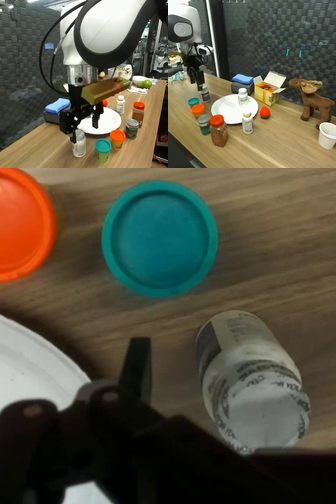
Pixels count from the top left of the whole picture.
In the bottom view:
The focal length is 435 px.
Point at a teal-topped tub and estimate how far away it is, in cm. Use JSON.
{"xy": [160, 239], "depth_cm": 19.5}
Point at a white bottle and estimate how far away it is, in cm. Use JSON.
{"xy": [254, 378], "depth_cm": 17.6}
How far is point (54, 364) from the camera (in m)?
0.234
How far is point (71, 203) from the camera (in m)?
0.237
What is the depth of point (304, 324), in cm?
25.9
